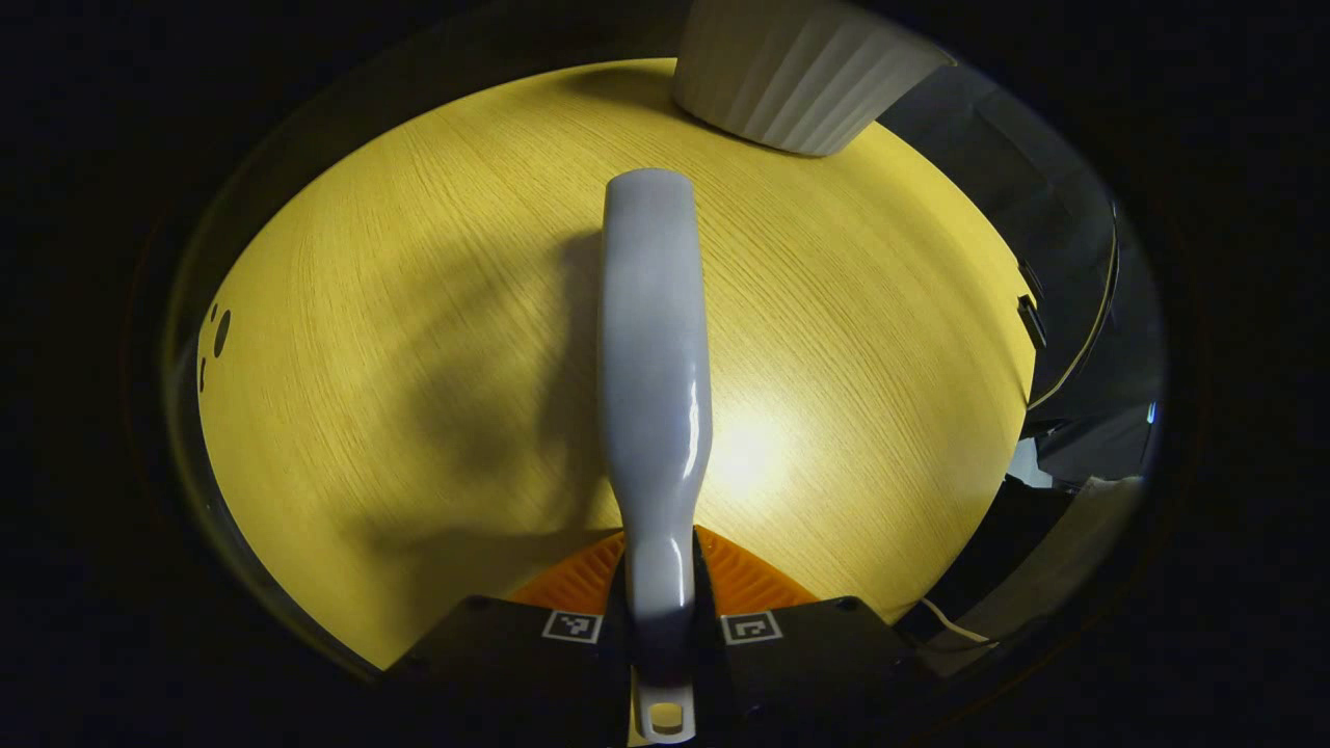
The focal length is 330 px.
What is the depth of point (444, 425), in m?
0.122
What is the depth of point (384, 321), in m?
0.122
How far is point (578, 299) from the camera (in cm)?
14.3
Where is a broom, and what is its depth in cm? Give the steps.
Location: (653, 353)
Edges: (606, 459), (708, 454)
Size in pixels = √((708 − 606)² + (459 − 454)²) = 102 px
Actual size ≈ 3.1 cm
Distance from the camera = focal length × actual size ÷ size in pixels = 330 × 3.1 ÷ 102 = 10.0 cm
